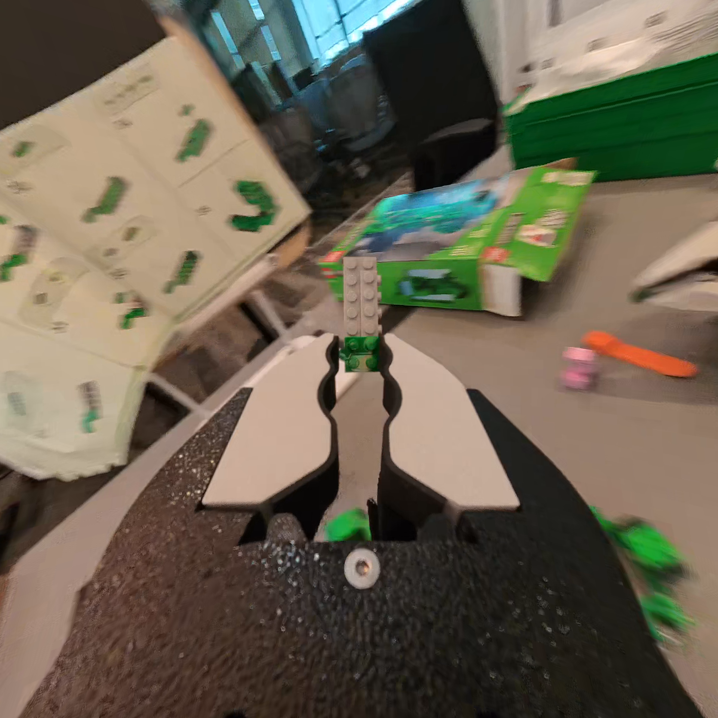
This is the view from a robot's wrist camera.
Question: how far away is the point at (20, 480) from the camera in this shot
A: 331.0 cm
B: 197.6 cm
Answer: B

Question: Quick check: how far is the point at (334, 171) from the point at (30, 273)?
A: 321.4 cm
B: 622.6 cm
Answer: A

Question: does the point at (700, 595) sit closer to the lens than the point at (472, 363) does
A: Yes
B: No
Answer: A

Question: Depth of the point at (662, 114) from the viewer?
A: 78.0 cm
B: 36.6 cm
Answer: B

